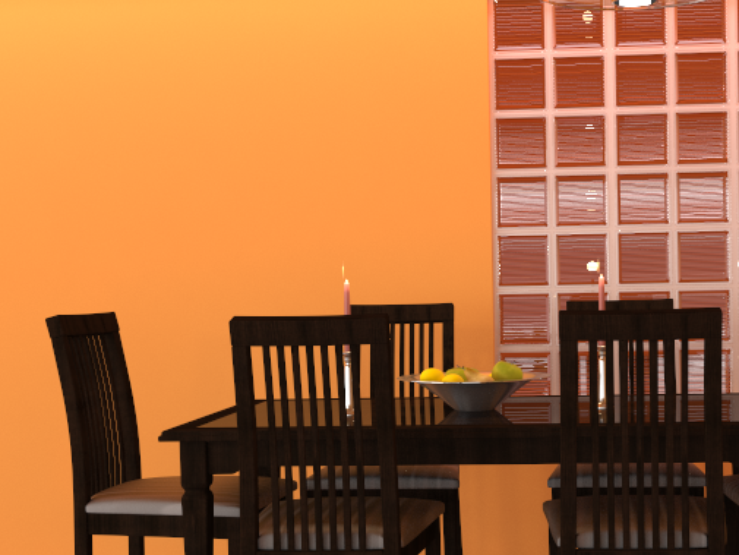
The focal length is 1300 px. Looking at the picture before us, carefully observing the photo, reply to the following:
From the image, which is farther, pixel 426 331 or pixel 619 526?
pixel 426 331

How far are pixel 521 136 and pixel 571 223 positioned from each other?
0.98ft

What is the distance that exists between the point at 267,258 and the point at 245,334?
5.63 ft

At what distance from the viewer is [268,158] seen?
4004 mm

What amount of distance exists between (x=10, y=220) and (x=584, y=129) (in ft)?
5.86

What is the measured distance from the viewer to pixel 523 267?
12.8 ft

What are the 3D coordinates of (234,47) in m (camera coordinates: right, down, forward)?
(-0.40, -0.69, 4.02)

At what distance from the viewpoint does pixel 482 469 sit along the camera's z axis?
389 cm

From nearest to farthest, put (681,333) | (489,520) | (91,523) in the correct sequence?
1. (681,333)
2. (91,523)
3. (489,520)

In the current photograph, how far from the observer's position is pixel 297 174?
399 centimetres

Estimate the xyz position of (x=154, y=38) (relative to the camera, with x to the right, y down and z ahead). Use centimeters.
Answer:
(-65, -72, 406)

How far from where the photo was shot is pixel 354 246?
156 inches

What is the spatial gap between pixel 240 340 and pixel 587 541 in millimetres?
709

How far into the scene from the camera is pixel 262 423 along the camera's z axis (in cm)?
264

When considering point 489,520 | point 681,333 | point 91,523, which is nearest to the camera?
point 681,333

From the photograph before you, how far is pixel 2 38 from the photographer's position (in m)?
4.14

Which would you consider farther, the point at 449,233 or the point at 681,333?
the point at 449,233

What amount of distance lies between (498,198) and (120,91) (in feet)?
3.95

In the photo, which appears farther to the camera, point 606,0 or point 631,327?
point 606,0

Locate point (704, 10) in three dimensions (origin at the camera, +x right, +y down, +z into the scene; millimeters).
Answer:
(991, -788, 3807)

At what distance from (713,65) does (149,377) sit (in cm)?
195

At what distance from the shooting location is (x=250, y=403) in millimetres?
2326

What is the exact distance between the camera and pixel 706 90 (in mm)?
3809
